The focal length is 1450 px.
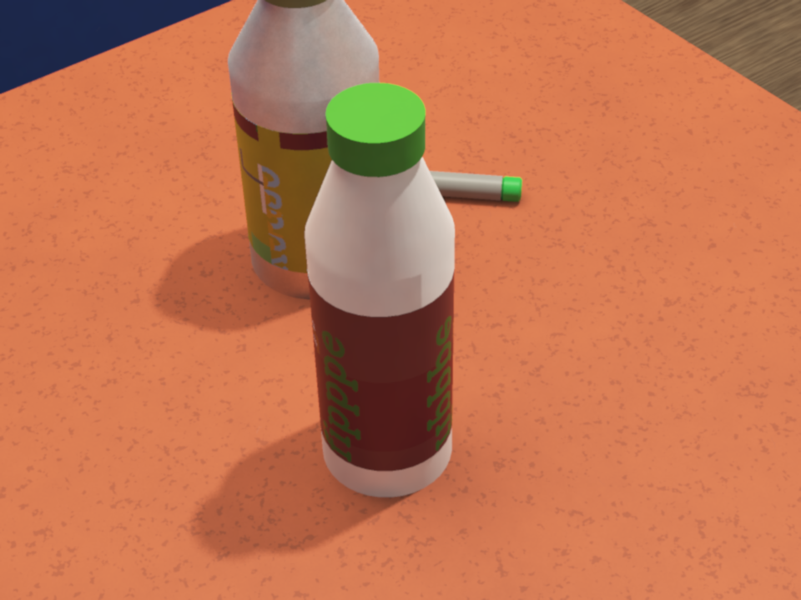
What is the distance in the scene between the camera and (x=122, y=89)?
0.71 m

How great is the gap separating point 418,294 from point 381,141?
58 millimetres

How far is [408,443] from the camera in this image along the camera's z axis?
50.7 centimetres

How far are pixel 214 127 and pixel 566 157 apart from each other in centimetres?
16.6

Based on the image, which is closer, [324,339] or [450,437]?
[324,339]

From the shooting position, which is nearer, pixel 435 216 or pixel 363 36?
pixel 435 216

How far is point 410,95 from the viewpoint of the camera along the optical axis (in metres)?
0.44

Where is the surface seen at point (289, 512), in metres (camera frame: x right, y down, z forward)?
(-0.040, 0.077, 0.522)

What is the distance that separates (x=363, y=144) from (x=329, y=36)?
0.12m

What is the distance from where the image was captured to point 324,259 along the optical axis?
45.5cm

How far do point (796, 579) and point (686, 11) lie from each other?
169.7cm

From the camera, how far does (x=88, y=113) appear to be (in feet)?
2.28

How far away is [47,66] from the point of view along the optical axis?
93.9 centimetres

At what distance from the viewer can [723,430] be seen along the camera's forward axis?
0.55 m

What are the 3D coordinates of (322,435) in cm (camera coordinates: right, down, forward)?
(-2.9, 5.0, 53.0)

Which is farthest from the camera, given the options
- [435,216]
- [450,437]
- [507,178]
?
[507,178]

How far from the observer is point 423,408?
49.8 centimetres

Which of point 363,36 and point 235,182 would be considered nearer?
point 363,36

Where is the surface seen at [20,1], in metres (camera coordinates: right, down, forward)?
(-0.236, -0.186, 0.899)

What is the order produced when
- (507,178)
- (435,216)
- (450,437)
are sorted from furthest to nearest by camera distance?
(507,178), (450,437), (435,216)

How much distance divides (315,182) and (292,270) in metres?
0.05

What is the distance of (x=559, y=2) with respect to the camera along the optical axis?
75.7 centimetres

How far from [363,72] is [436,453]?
0.471 feet
